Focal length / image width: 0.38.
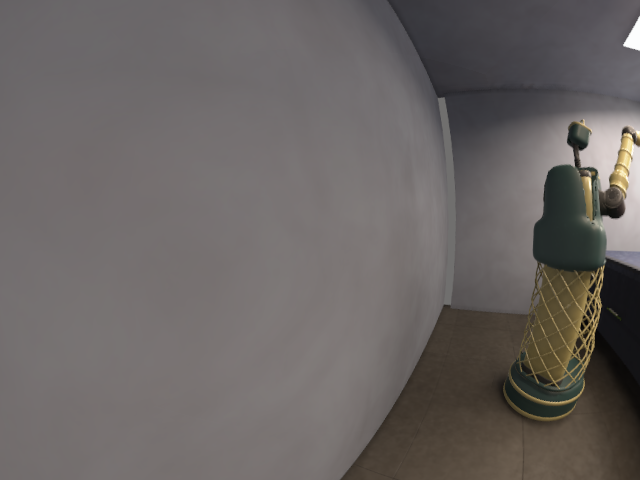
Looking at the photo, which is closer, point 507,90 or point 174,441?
point 174,441

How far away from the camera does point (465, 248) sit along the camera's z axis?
242.2 centimetres

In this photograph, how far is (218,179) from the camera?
1.006ft

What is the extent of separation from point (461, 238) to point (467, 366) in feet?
4.90

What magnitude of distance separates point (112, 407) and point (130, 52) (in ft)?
1.41

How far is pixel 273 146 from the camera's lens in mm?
386

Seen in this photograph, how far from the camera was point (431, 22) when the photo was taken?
120.0 cm

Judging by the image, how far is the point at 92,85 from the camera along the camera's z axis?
0.14 metres

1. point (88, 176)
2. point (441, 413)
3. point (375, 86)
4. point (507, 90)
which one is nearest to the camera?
point (88, 176)

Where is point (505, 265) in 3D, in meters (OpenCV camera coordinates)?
(2.044, 0.281, 2.150)

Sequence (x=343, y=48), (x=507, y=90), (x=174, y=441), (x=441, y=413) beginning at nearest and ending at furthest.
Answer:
(x=174, y=441) < (x=343, y=48) < (x=441, y=413) < (x=507, y=90)

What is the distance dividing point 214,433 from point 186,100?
0.50m

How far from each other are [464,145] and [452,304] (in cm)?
185.3

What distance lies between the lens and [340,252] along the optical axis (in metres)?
0.57

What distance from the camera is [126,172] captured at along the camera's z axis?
20.3cm

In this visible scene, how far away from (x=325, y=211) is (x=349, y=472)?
110.0 centimetres

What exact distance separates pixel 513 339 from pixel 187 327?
2.46 metres

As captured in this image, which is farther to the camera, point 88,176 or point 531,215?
point 531,215

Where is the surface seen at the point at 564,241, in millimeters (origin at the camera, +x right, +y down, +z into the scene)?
(1098, 7, 707)

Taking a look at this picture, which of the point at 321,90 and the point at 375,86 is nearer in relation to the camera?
the point at 321,90

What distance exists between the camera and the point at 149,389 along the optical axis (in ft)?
0.70

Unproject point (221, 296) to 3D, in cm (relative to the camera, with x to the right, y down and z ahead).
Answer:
(-13.8, 7.9, 31.7)

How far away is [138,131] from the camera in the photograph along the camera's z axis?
20.7cm
